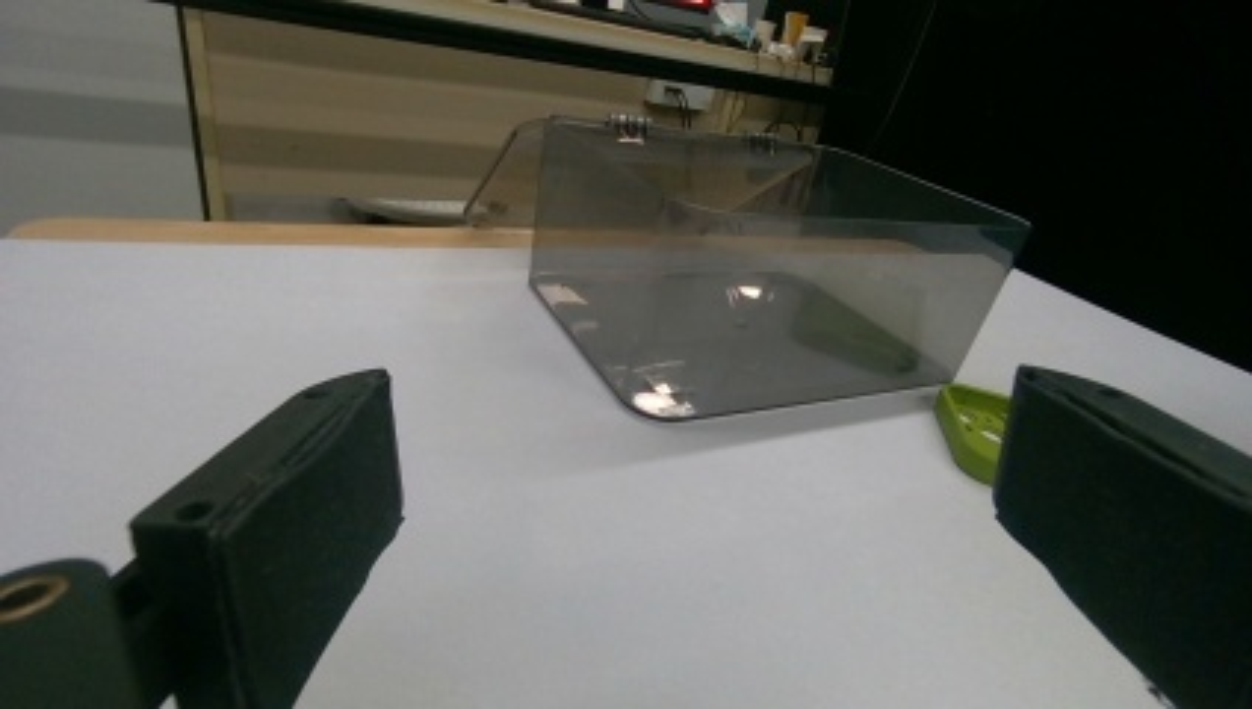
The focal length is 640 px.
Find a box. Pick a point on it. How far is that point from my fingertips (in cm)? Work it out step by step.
Where the fingertips would meet: at (686, 390), depth ≈ 11.2 cm
Box: at (766, 276), depth ≈ 26.5 cm
Ahead = object depth - fingertip depth = 26.5 - 11.2 = 15.3 cm
Right of the fingertips ≈ 4.8 cm
Down from the fingertips ≈ -3.8 cm
Straight-line distance = √(ahead² + right² + down²) = √(15.3² + 4.8² + (-3.8)²) = 16.5 cm
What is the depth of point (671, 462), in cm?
26.2
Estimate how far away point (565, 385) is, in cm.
29.8
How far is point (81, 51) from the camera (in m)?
1.044
